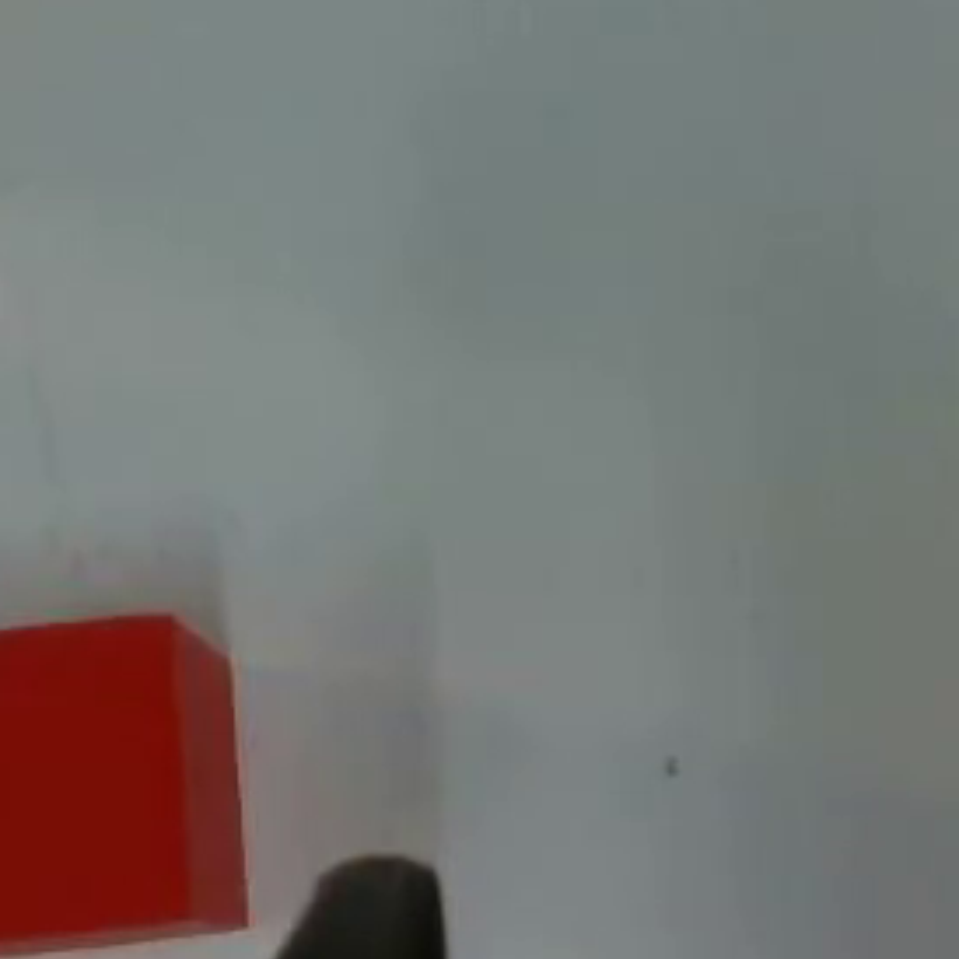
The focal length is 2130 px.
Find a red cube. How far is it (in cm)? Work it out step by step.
Position in the image: (47, 764)
Edge pixels: (35, 627), (58, 945)
Size in the image = √((58 - 35)² + (945 - 627)²) = 319 px
Actual size ≈ 4.9 cm
Depth = focal length × actual size / size in the image = 2130 × 4.9 / 319 = 32.7 cm
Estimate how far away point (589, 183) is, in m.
0.409
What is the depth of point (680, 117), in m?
0.412
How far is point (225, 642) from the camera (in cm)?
38.6
